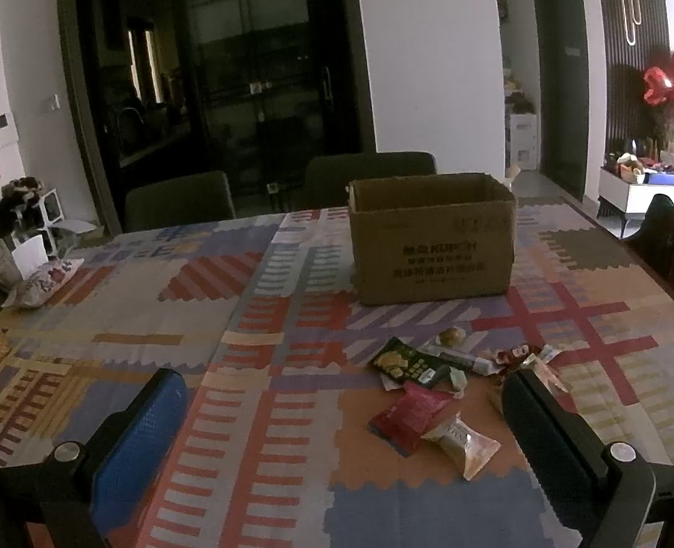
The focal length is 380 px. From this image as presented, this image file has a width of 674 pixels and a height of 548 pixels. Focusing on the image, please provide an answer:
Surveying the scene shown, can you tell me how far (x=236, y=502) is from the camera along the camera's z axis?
1.009ft

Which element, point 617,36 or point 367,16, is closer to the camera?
point 367,16

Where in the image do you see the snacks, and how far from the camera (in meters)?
[435, 401], 0.361 meters

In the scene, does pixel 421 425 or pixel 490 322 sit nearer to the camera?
pixel 421 425

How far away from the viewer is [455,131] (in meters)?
1.541

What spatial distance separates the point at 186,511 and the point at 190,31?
1.890 meters

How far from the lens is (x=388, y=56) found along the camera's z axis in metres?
1.395

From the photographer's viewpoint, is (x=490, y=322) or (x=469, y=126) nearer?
(x=490, y=322)

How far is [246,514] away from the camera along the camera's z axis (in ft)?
0.973

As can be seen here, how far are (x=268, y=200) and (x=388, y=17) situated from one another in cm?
105.5

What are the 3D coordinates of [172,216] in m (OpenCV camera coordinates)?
(-0.499, -0.171, 1.072)

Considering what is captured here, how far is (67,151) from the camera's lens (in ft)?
5.475

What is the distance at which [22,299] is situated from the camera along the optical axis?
66.2cm

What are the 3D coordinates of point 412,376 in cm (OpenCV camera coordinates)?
(8.2, 11.3, 40.4)

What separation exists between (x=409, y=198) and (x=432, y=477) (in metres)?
0.440

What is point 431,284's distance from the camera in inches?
21.11

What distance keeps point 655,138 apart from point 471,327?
2.813m

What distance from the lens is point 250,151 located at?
1766 millimetres
